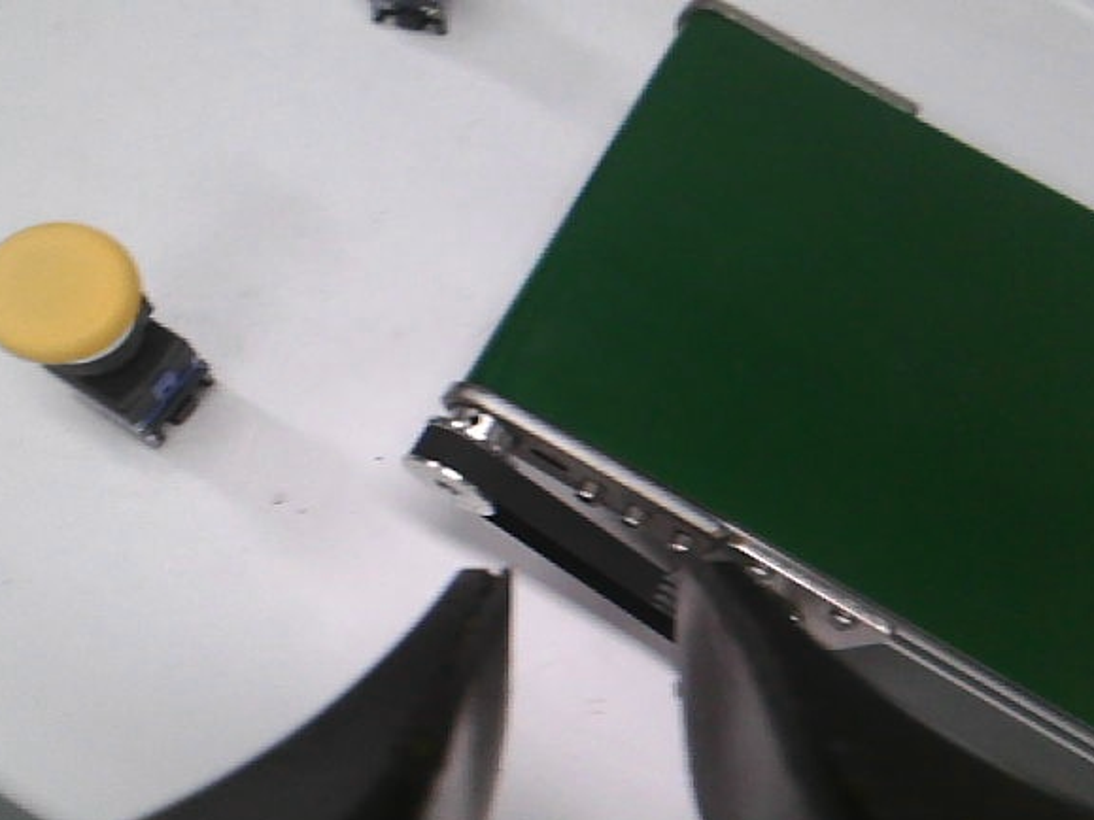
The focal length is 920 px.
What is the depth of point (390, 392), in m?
0.315
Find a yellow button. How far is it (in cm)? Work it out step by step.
Location: (65, 288)
Opposite edges: (64, 223), (64, 363)
Size in the image = 363 − 223 = 140 px
Real size ≈ 3.6 cm
Distance = focal length × real size / size in the image = 920 × 3.6 / 140 = 23.7 cm
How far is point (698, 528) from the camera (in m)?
0.243
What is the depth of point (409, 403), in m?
0.314
